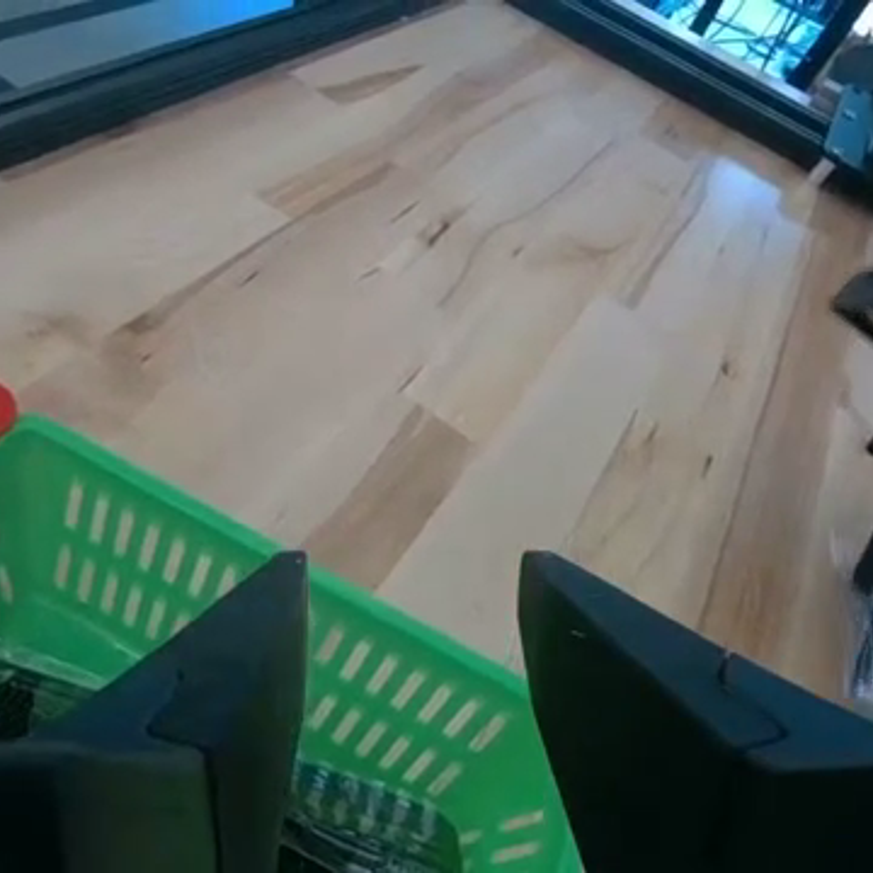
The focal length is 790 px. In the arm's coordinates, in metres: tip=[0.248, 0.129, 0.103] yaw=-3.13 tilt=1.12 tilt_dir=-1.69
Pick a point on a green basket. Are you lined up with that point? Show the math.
Green basket: at (156, 595)
Going straight down, the gripper lands at: (269, 839)
Gap right in the image ≈ -0.037 m
Gap up in the image ≈ 0.045 m
Image right, in the arm's axes = (cos(yaw), sin(yaw)) = (cos(-3.13), sin(-3.13)) = (-1.000, -0.012)
Image up, in the arm's axes = (-sin(yaw), cos(yaw)) = (0.012, -1.000)
Move = gap right × image right + gap up × image up = -0.037 × (-1.000, -0.012) + 0.045 × (0.012, -1.000) = (0.038, -0.045) m
Target = tip + move = (0.248, 0.129) + (0.038, -0.045) = (0.286, 0.084) m
Distance to move = √(0.038² + (-0.045)²) = 0.059 m
Lined up (within 0.02 m)? 0.059 ≥ 0.02, so no
